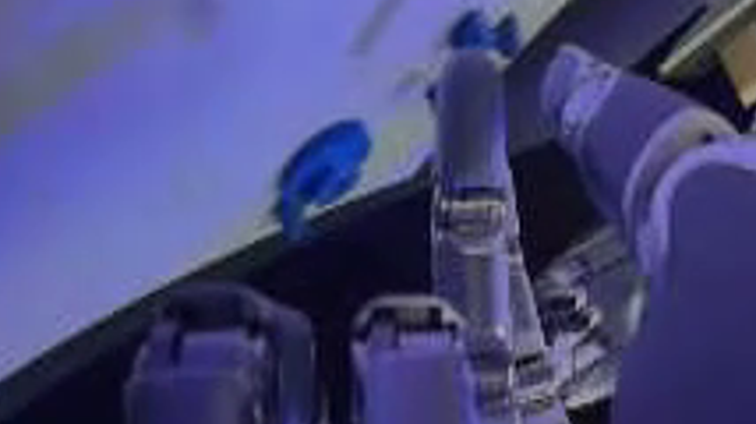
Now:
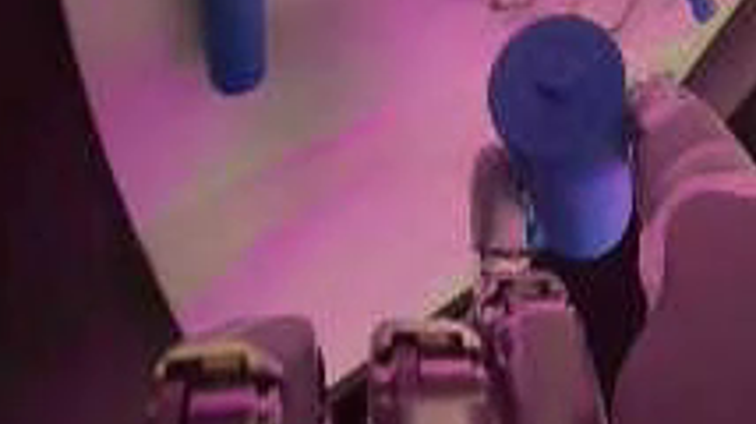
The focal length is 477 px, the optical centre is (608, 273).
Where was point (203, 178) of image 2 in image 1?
out of view
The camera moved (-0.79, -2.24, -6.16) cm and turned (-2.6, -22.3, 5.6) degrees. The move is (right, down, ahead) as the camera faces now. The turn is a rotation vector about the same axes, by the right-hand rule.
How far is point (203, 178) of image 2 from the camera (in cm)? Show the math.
In image 1: out of view, so can't triangulate
Depth by eye ≈ 10.5 cm
